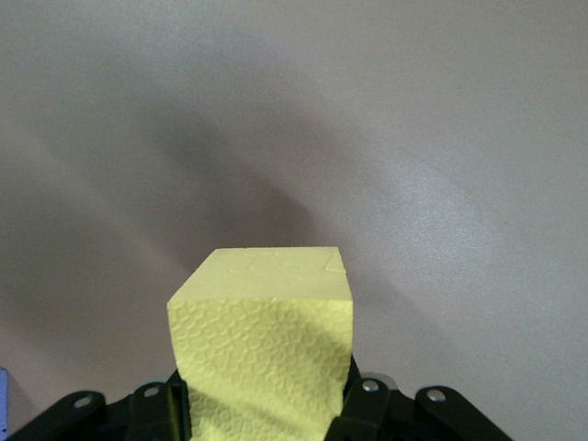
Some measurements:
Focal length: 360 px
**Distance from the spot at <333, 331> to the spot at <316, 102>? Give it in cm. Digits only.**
15

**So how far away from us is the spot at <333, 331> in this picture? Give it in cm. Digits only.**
11

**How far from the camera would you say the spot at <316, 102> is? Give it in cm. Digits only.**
22

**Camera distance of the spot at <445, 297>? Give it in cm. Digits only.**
23

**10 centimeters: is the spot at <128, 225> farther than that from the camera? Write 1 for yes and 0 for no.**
1

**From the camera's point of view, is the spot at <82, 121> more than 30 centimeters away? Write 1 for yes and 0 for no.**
0

